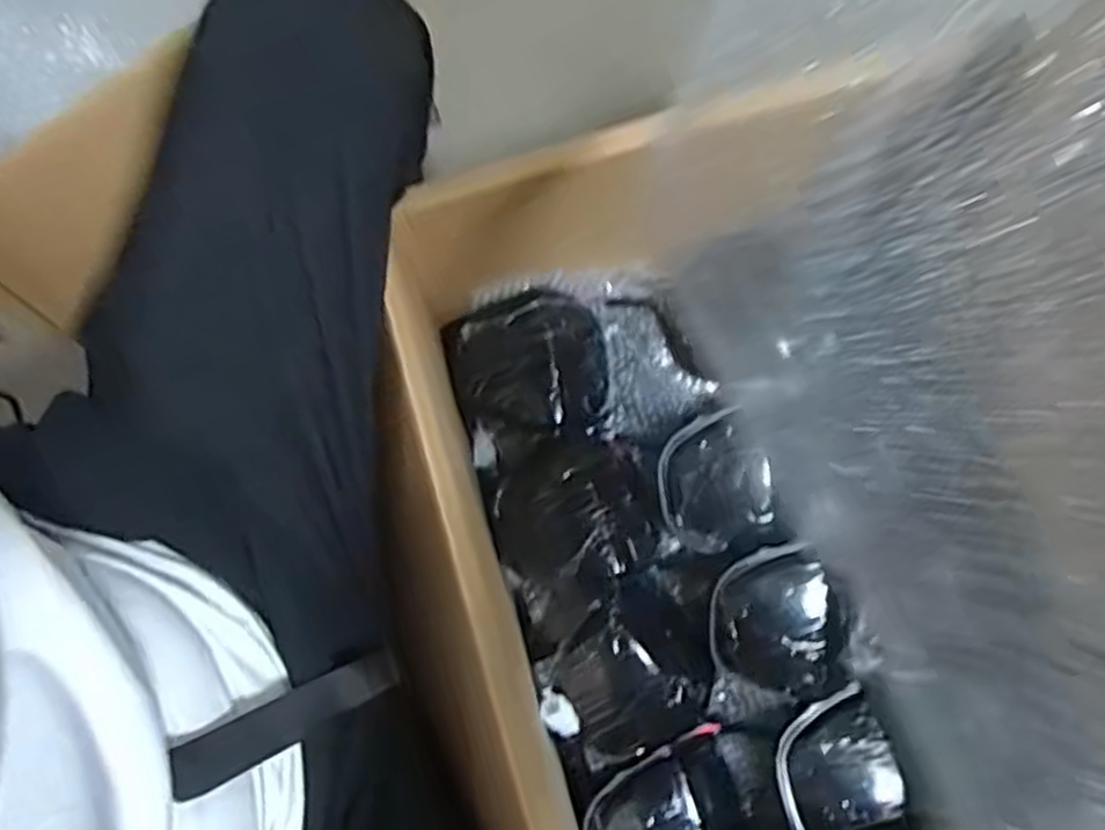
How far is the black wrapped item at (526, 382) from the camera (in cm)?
69.9
